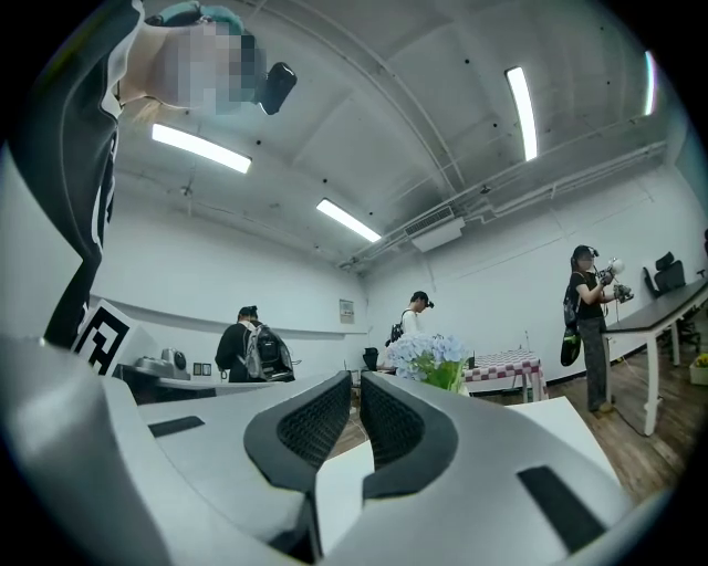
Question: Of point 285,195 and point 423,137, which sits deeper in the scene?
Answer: point 285,195

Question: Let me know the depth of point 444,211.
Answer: approximately 2.45 metres

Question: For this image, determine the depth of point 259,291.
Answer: approximately 2.63 metres

